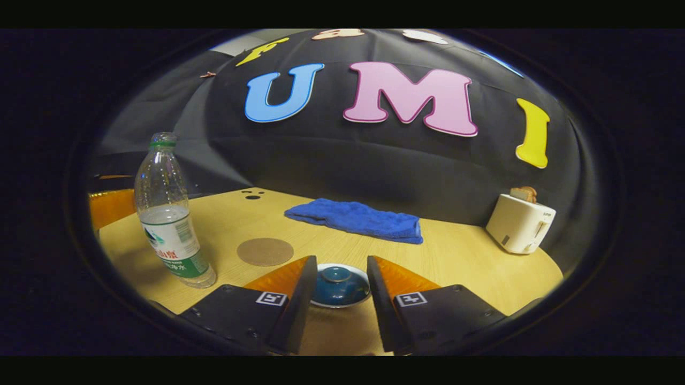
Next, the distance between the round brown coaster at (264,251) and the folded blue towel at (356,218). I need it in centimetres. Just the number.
26.2
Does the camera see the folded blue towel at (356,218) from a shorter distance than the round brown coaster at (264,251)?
no
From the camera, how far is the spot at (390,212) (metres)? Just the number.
0.501
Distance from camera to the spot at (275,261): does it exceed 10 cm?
yes
